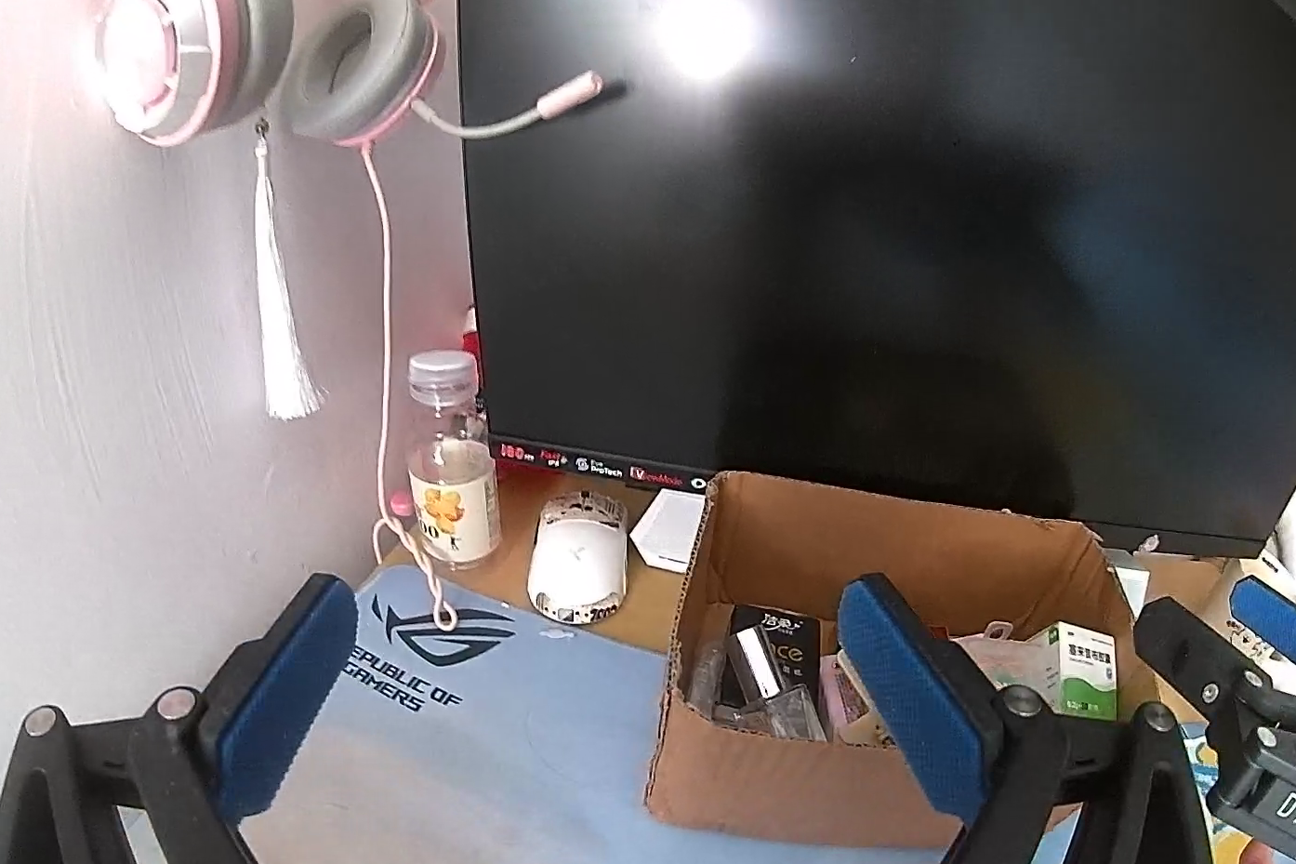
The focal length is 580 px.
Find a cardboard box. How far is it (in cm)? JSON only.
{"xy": [774, 541], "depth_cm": 30.8}
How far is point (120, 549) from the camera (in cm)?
21.2
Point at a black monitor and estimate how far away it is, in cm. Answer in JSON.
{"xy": [960, 171], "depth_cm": 19.2}
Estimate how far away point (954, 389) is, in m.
0.24
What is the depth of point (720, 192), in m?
0.23
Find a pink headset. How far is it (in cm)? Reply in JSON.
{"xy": [196, 16], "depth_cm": 12.6}
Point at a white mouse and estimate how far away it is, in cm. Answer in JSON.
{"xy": [578, 566], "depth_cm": 34.7}
